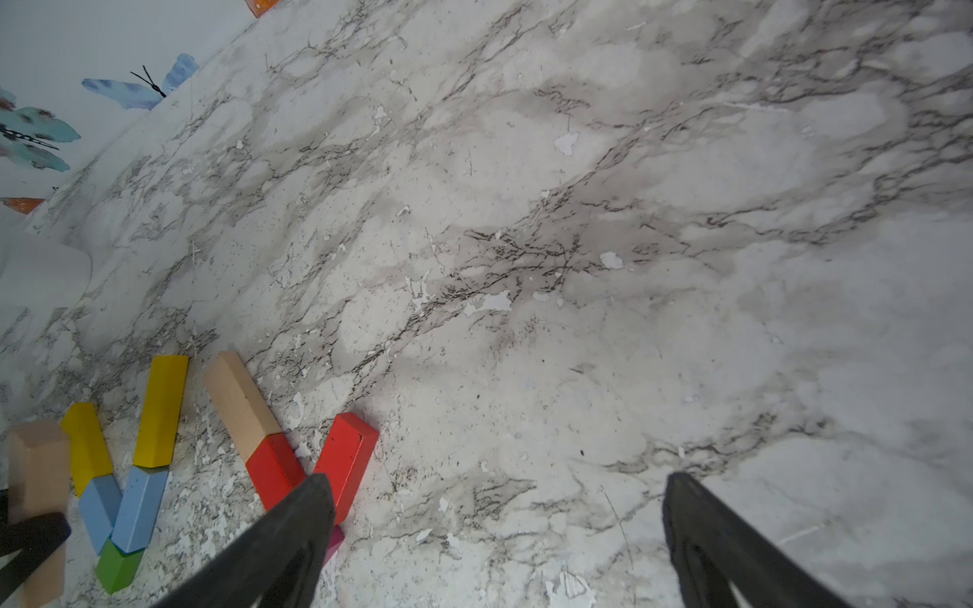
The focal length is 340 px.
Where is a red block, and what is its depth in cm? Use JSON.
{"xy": [349, 444], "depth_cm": 22.4}
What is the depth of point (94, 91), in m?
0.441
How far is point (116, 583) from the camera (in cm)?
28.7
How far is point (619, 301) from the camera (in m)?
0.194
